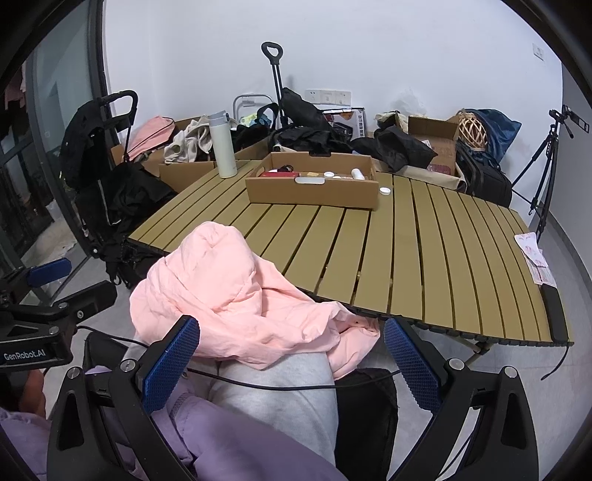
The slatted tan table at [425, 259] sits 0.381 m from the camera.
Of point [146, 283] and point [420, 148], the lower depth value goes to point [146, 283].
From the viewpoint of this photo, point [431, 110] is 0.822 m away.
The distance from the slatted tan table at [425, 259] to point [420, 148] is 0.427 m.
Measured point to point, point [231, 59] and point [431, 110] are 1.188 m apart.
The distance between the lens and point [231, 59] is 0.993 m.
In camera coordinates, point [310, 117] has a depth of 0.916 m.
